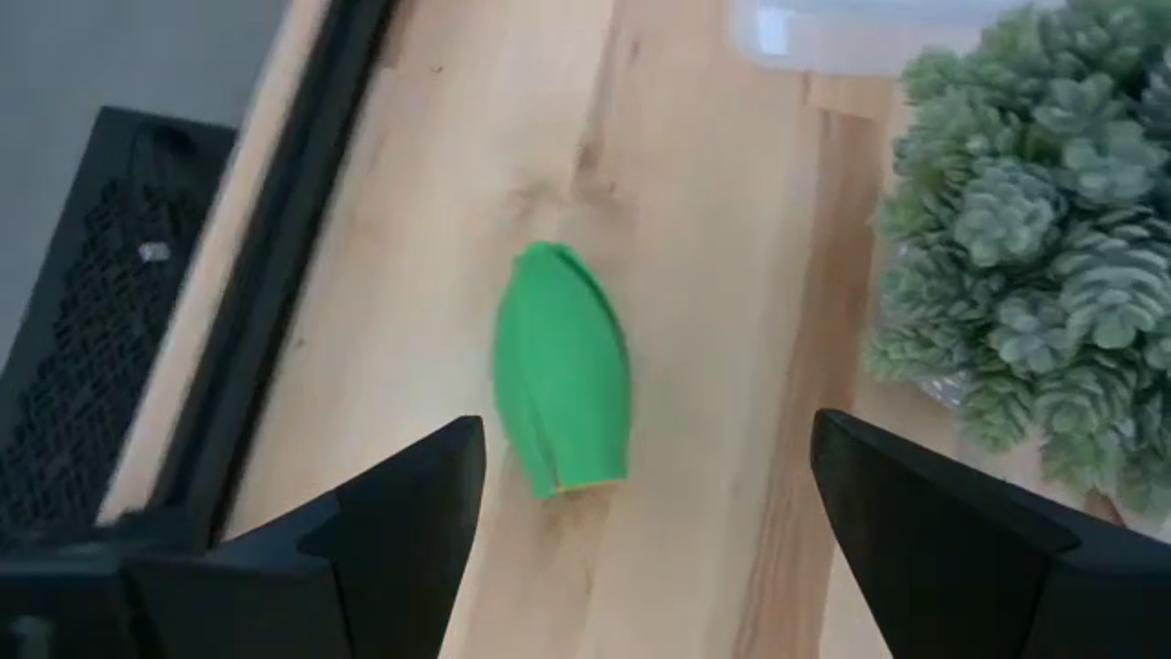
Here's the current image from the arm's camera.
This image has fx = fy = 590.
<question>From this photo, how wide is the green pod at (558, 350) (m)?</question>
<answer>Close to 0.05 m.</answer>
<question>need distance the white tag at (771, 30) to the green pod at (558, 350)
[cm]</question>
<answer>19 cm or so.</answer>
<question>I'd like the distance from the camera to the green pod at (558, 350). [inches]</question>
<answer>Around 8 in.</answer>
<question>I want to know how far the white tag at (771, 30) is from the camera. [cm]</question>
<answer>Depth: 27 cm.</answer>
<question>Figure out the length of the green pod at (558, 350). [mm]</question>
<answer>Probably 88 mm.</answer>
